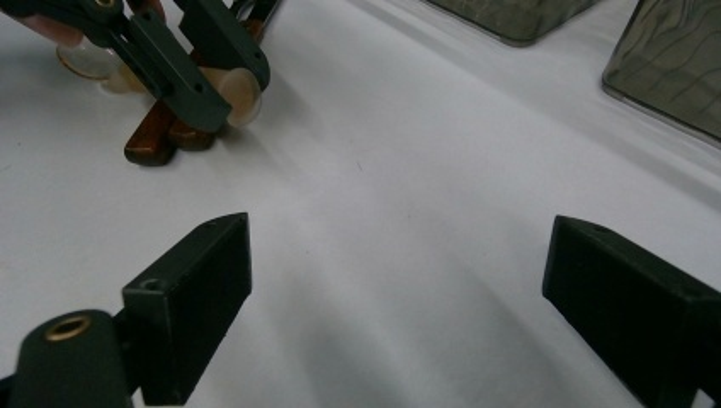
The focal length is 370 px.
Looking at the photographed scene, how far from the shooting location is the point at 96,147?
0.17m

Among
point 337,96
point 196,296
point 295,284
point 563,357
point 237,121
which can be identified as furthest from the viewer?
point 337,96

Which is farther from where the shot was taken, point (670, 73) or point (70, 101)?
point (70, 101)

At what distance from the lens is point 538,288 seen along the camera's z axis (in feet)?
0.37

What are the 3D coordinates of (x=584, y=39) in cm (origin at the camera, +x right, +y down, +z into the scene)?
(11.5, -8.4, 18.8)

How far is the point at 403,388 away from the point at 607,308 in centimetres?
5.6

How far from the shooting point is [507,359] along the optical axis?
0.10 meters

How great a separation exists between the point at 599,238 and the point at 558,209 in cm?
6.1

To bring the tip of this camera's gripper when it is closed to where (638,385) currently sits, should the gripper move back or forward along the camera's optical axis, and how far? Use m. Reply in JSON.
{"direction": "back", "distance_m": 0.049}

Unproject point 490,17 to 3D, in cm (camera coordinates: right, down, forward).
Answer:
(6.7, -9.6, 18.9)

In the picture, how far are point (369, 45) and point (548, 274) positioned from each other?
0.16 metres

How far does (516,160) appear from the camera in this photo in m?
0.14

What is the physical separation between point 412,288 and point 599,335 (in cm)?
5.5

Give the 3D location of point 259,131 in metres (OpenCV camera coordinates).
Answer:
(-0.046, -0.033, 0.167)

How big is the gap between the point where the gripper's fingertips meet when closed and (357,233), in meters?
0.02

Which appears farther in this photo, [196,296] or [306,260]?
[306,260]

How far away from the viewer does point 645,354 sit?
0.06 meters

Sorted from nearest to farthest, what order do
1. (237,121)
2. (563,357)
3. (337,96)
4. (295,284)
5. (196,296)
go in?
(196,296) → (563,357) → (295,284) → (237,121) → (337,96)

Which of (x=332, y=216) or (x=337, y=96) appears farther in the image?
(x=337, y=96)

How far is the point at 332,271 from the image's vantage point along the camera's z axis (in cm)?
12.4

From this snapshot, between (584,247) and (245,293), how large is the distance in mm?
74

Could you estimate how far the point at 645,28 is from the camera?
0.14 m

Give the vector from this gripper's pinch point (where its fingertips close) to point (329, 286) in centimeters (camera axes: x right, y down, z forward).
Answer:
(-1.9, 2.0, 0.8)

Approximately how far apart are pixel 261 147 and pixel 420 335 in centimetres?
10.3

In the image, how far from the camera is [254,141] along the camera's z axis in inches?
6.45

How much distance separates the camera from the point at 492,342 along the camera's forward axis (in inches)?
4.16

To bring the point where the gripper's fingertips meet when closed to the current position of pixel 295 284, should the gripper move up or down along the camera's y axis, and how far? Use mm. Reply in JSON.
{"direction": "down", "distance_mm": 20}
